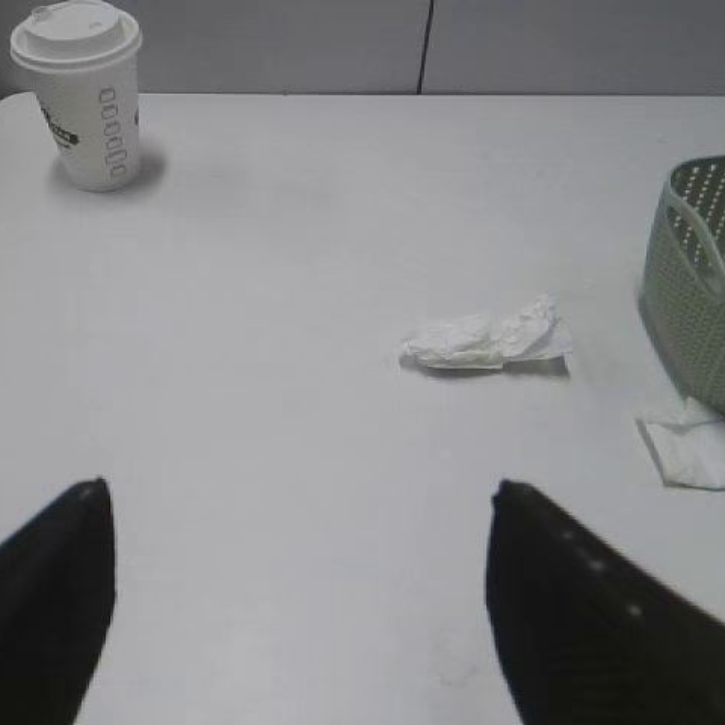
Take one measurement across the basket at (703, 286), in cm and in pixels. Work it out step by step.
Real size ≈ 15.2 cm
Opposite edges: (703, 159), (703, 401)
Apparent size = 401 - 159 = 242 px
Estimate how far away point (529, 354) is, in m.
0.456
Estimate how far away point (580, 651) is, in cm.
8.6
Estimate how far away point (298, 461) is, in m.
0.418
